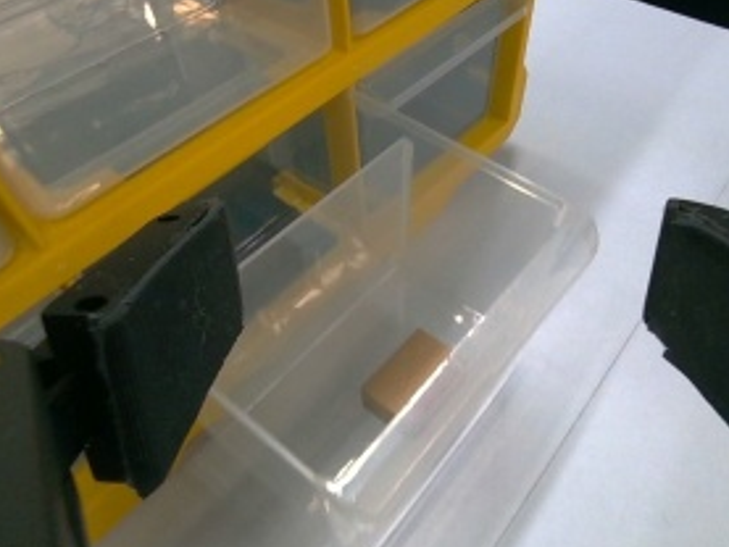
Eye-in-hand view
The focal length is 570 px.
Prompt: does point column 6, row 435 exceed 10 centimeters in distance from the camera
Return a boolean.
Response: False

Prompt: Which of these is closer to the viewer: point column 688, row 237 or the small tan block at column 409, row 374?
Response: Point column 688, row 237

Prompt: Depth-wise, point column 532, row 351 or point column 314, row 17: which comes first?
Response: Point column 314, row 17

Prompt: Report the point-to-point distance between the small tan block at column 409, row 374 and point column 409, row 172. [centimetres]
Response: Roughly 8.6 centimeters

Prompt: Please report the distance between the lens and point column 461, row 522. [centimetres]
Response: Roughly 21.6 centimeters

